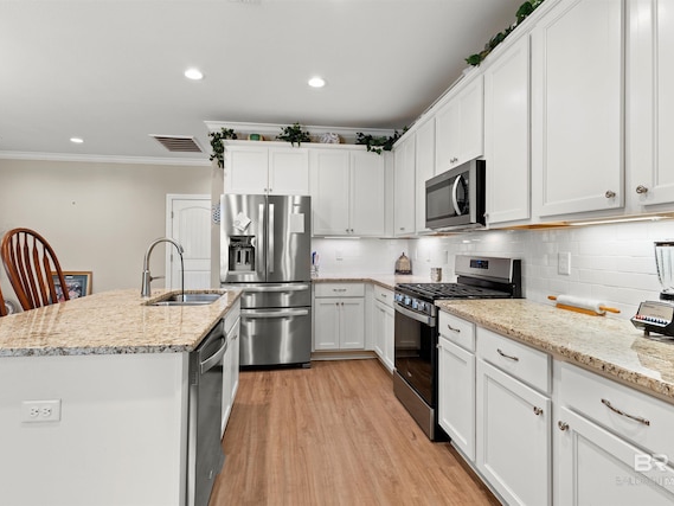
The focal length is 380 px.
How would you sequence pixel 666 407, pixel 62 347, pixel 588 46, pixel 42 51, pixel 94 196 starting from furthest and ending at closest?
pixel 94 196, pixel 42 51, pixel 588 46, pixel 62 347, pixel 666 407

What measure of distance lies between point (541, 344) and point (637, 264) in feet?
2.38

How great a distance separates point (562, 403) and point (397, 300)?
5.42 ft

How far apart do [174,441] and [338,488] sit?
41.1 inches

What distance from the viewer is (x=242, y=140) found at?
13.3 feet

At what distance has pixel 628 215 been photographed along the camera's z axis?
4.56 ft

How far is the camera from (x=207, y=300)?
247 cm

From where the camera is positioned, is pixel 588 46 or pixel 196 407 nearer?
pixel 196 407

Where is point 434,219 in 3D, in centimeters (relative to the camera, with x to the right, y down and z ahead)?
(75, -26, 293)

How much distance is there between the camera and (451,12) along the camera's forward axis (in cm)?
224

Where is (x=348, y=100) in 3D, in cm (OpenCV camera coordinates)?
(11, -142, 350)

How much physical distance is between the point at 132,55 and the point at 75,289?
4.07 m

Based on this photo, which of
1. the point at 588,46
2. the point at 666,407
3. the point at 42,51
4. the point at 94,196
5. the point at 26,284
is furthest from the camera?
the point at 94,196

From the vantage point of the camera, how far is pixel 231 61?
280cm

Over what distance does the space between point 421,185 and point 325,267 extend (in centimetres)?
163

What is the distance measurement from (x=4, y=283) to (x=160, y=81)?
4.44 m

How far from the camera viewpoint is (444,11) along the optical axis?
7.31 feet

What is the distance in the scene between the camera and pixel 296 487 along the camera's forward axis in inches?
74.6

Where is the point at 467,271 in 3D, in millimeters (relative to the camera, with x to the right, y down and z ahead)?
(1005, 147, 2926)

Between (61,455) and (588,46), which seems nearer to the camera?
(61,455)

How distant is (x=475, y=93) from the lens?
2410 mm

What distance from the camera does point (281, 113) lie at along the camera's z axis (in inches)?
150

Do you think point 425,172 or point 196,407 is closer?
point 196,407
